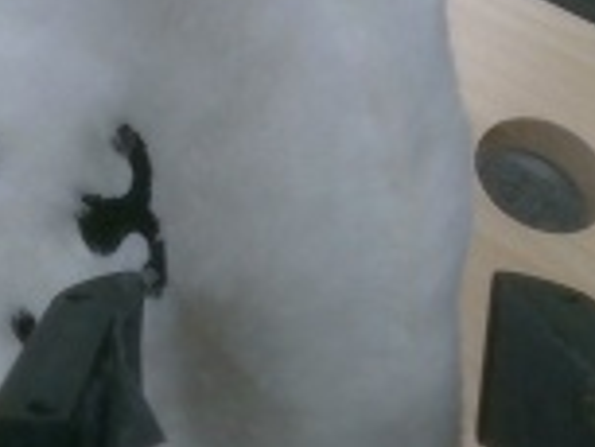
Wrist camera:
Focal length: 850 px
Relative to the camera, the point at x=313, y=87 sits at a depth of 9.1 cm.
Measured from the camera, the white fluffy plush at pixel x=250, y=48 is 9.3 cm away.
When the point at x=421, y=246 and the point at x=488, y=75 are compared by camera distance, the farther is the point at x=488, y=75.
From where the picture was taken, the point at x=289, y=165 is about 9.2 cm away.
